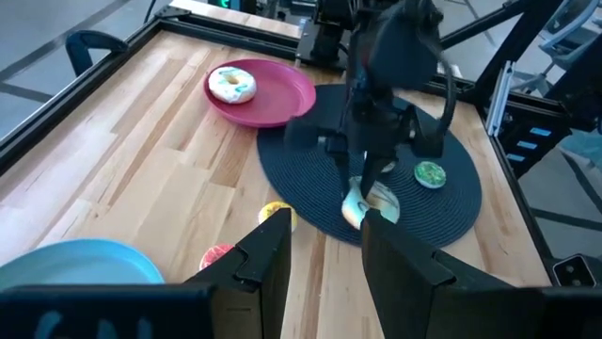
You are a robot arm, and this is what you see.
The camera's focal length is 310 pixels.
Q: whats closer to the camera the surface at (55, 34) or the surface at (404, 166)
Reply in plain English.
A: Weighing the surface at (55, 34) against the surface at (404, 166) for camera distance, the nearer is the surface at (404, 166).
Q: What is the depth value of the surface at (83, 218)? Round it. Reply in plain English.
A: The depth of the surface at (83, 218) is 35 centimeters.
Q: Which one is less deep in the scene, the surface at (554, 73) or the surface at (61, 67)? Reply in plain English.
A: Of the surface at (554, 73) and the surface at (61, 67), nearest the camera position is the surface at (61, 67).
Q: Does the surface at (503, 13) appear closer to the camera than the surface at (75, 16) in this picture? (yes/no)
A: yes
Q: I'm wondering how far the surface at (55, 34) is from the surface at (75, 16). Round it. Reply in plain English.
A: Between the surface at (75, 16) and the surface at (55, 34), the distance is 29 centimeters.
